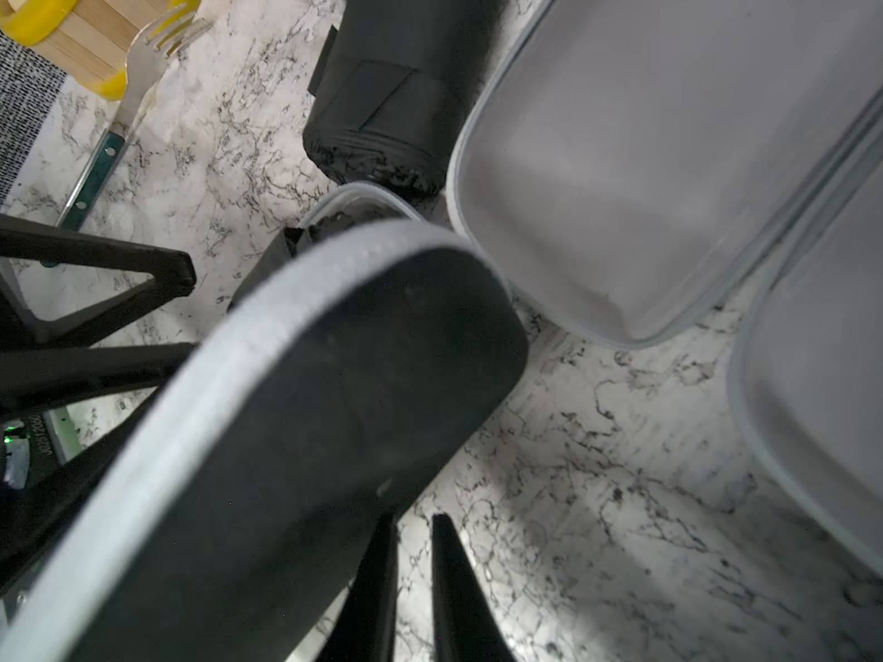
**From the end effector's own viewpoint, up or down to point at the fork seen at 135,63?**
Up

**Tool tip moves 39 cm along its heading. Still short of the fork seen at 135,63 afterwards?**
No

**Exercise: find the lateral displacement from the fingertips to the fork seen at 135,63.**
Left 21.3 cm

